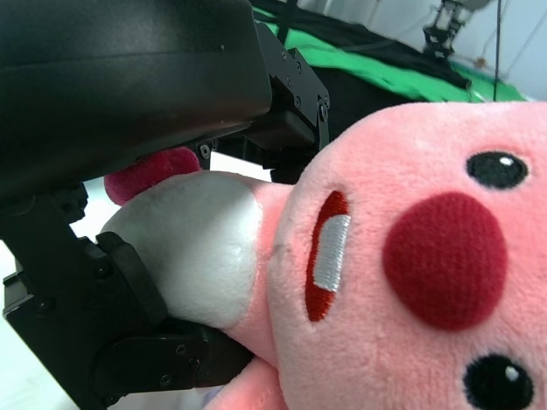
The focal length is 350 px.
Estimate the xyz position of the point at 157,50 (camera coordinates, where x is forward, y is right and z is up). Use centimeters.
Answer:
(6.7, -2.2, 3.0)

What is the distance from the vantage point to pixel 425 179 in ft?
0.243

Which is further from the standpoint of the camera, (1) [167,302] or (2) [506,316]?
(1) [167,302]

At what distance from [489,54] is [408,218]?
6.125 feet

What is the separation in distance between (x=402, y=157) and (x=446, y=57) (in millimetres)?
1279

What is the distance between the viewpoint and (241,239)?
94 millimetres

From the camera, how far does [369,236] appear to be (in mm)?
75

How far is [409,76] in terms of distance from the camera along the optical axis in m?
0.788

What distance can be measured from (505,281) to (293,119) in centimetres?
8.6

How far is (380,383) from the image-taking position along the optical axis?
67 mm

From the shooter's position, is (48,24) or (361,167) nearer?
(48,24)

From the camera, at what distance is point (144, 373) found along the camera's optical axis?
8.6 cm

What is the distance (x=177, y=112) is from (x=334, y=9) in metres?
1.926

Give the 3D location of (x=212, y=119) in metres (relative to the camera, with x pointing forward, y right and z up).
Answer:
(0.078, -0.014, 0.019)

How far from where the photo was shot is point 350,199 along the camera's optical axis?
80 mm

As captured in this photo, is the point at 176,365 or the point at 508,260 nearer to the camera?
the point at 508,260

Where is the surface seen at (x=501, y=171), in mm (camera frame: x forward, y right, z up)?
(69, 46, 7)

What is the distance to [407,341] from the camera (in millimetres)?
67

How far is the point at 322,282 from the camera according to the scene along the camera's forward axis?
7.9 centimetres

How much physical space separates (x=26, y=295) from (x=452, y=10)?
1.200 m

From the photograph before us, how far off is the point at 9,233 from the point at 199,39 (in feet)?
0.183
